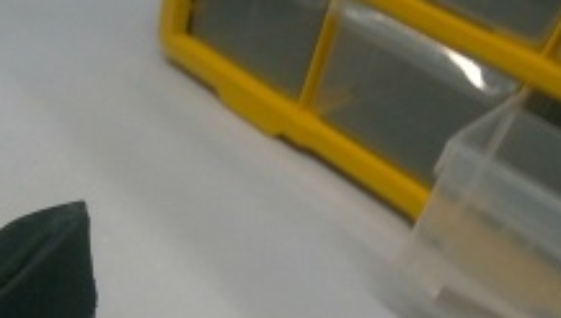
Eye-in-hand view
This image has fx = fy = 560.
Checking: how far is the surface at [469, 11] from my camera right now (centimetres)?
29.4 centimetres.

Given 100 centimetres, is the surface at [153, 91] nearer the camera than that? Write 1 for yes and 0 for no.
1

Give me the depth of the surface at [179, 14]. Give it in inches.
16.5 inches.

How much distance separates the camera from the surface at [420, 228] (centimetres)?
24.2 centimetres.

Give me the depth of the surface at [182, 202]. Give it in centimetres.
30.6 centimetres.

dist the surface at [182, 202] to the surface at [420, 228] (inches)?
5.2 inches.

